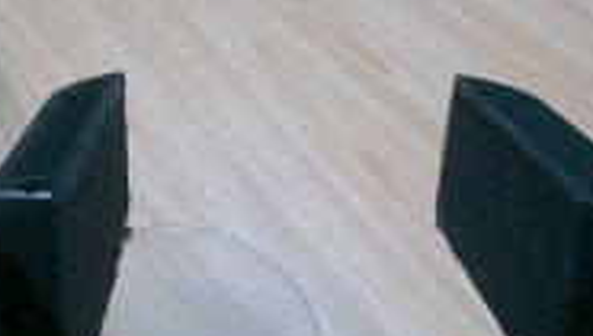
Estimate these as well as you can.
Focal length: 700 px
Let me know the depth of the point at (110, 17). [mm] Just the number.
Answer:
372
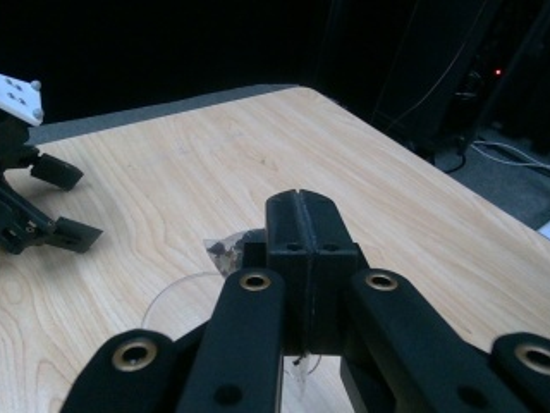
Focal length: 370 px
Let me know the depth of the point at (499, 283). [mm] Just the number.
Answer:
362
